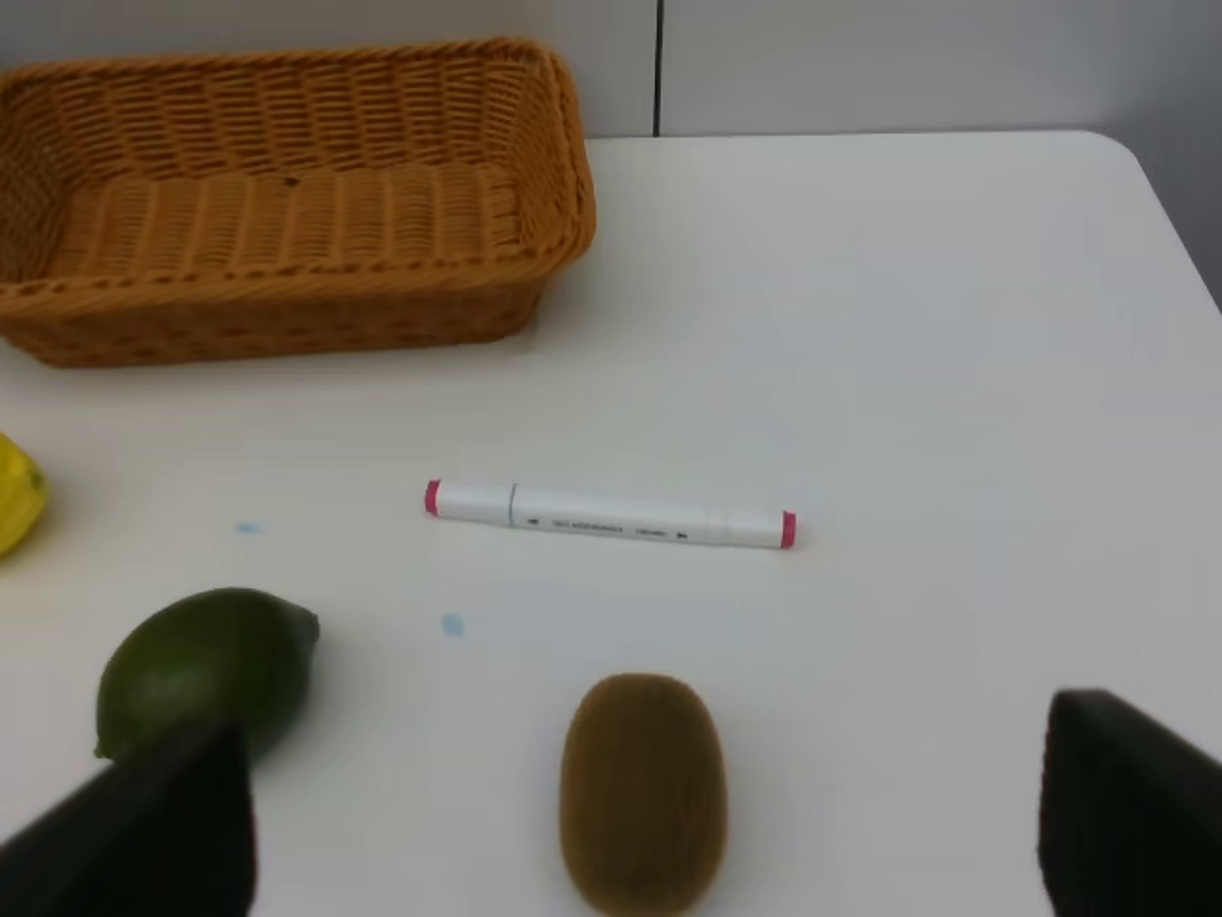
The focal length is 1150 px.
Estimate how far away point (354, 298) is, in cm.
49.1
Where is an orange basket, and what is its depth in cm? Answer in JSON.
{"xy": [302, 201], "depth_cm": 62.0}
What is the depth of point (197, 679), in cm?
37.0
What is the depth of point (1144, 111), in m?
0.68
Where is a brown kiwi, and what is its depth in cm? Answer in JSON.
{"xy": [642, 774], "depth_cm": 36.0}
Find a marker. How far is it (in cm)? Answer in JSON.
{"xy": [499, 505], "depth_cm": 47.7}
